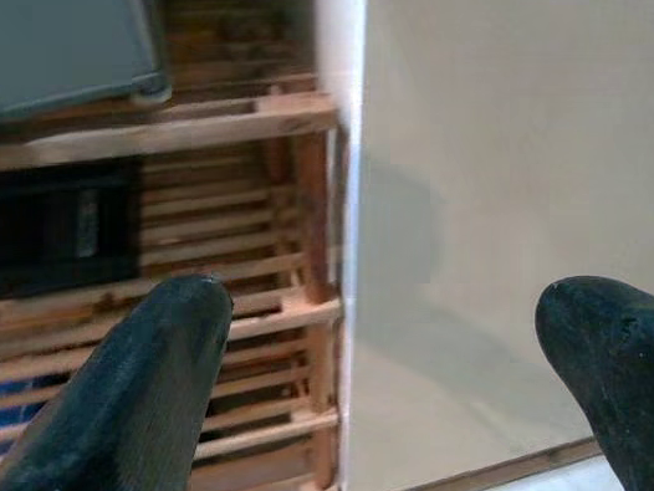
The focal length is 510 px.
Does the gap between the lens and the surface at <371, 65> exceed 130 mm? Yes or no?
Yes
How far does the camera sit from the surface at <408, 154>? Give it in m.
0.337 m
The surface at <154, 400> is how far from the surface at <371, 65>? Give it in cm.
26.1 cm
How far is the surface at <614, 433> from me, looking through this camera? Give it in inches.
3.0 in
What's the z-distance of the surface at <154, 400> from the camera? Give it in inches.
2.7 in
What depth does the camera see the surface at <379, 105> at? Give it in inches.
12.2 in
